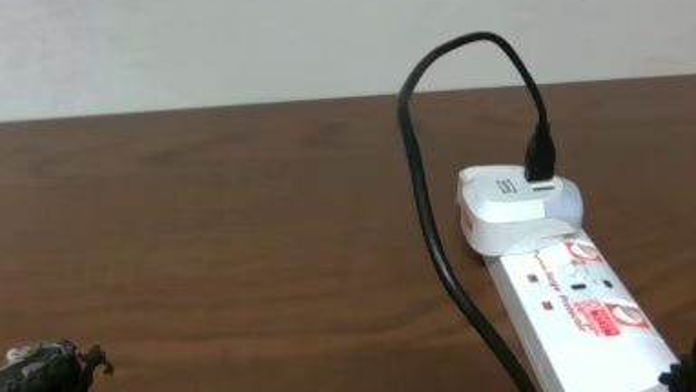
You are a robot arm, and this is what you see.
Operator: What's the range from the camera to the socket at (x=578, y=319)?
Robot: 30.3cm
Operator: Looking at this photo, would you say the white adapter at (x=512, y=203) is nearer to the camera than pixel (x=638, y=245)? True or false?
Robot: true
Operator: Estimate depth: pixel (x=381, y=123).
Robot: 57.8cm
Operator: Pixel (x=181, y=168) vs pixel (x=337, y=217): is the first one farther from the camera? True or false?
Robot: true
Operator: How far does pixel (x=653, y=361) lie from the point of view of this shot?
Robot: 28.0cm
